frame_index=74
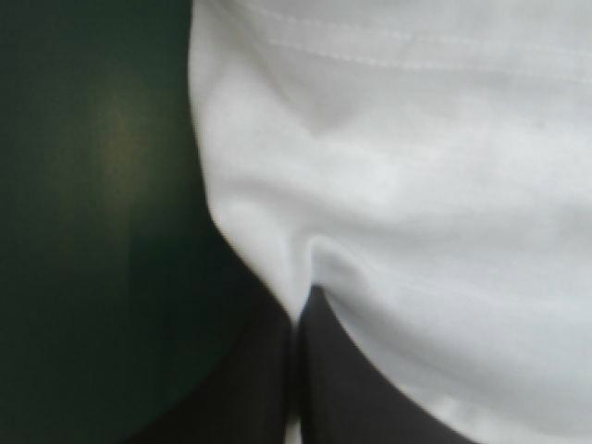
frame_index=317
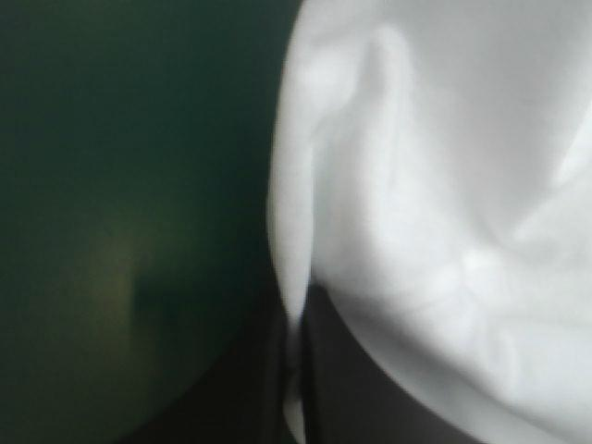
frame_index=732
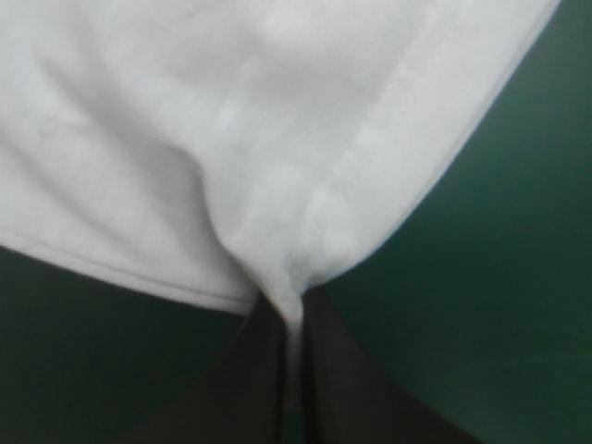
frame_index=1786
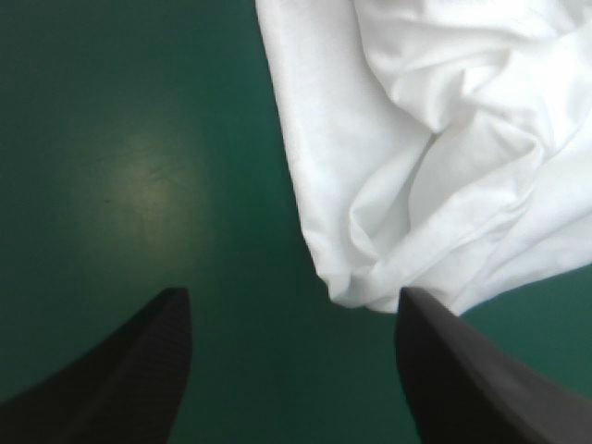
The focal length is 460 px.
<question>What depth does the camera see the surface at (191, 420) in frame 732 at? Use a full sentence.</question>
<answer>Relative to the camera, the surface at (191, 420) in frame 732 sits at a depth of 6.3 cm.</answer>
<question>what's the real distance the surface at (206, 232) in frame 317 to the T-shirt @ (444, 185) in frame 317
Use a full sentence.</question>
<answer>The distance separating the surface at (206, 232) in frame 317 and the T-shirt @ (444, 185) in frame 317 is roughly 6.7 cm.</answer>
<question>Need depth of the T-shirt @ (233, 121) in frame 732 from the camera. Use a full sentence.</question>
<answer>From the lens, the T-shirt @ (233, 121) in frame 732 is about 10.9 cm away.</answer>
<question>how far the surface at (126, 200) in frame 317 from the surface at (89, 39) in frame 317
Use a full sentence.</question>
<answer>The actual distance between the surface at (126, 200) in frame 317 and the surface at (89, 39) in frame 317 is close to 4.4 cm.</answer>
